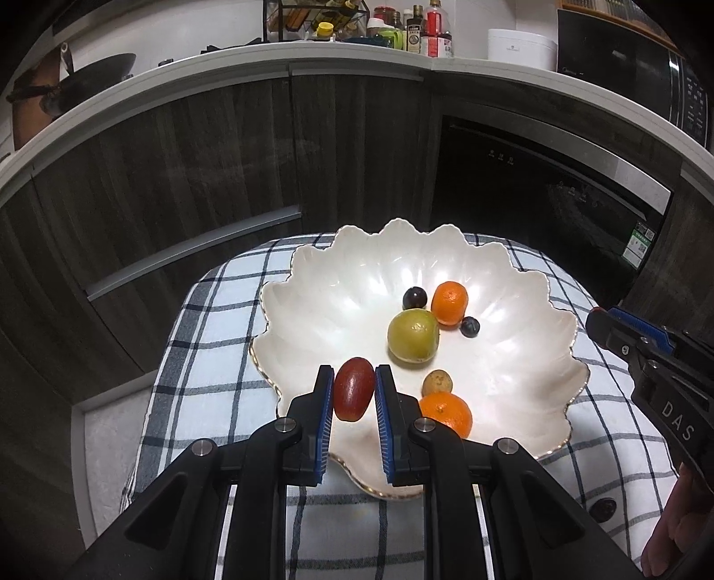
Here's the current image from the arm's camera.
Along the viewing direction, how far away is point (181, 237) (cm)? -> 50.9
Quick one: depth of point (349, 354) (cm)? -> 25.4
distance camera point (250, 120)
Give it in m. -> 0.431
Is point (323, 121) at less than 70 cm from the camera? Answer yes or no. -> Yes
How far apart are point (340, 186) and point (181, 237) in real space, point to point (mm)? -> 402
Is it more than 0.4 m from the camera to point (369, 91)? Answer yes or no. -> Yes
